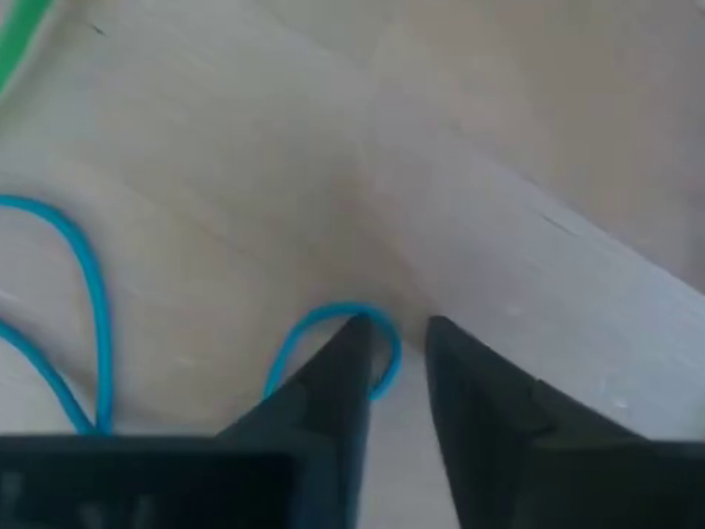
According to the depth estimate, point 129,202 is 9.5 centimetres from the camera.
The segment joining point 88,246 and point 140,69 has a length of 3.6 centimetres.
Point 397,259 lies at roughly 9.7 centimetres from the camera.
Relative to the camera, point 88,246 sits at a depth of 9.6 centimetres.
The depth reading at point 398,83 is 9.1 centimetres.
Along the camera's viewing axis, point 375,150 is 9.3 centimetres out.
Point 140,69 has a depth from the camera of 9.0 centimetres.
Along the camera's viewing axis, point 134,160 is 9.3 centimetres out.
